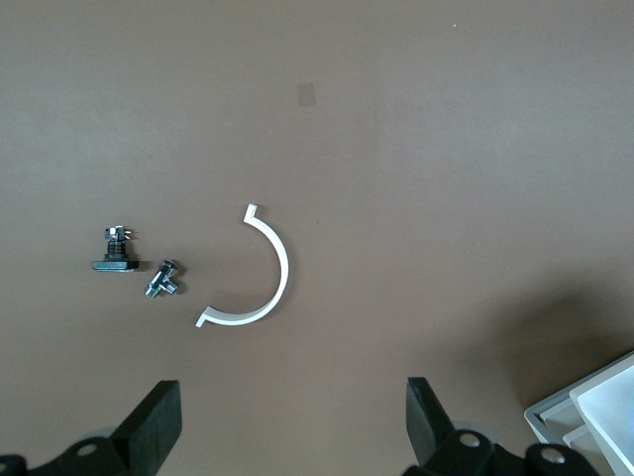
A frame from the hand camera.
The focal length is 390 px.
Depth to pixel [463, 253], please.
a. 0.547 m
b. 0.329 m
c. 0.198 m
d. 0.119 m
a
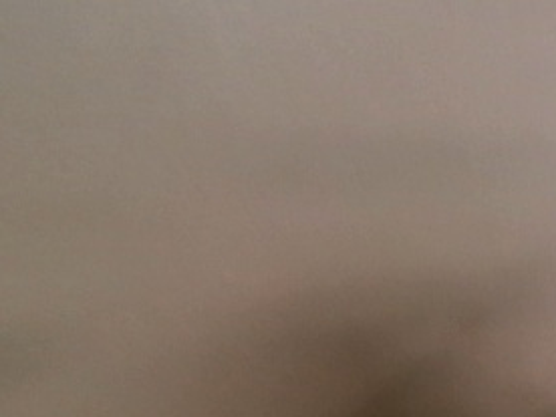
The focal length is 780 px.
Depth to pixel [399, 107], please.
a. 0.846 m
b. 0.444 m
b
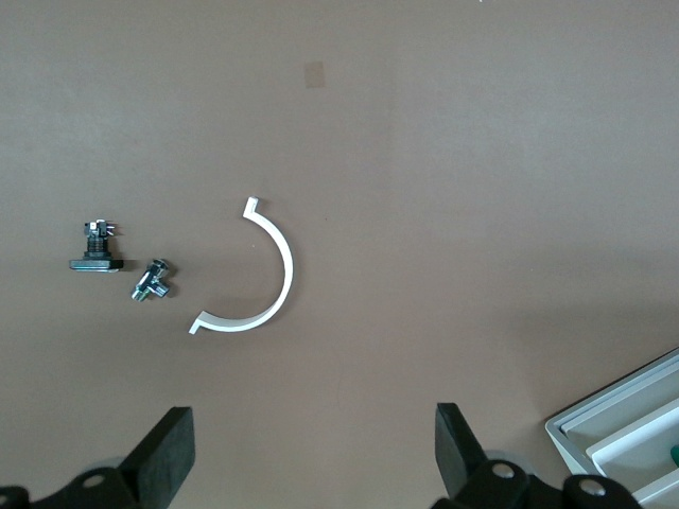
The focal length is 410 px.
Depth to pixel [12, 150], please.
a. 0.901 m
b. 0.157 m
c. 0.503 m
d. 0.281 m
c
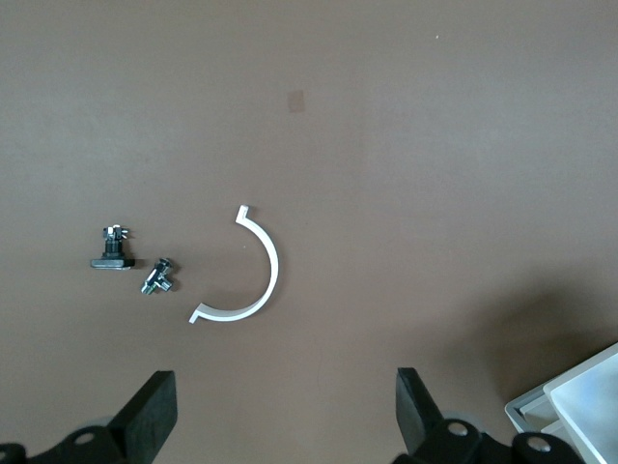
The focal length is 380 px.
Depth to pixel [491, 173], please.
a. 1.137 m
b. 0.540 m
b
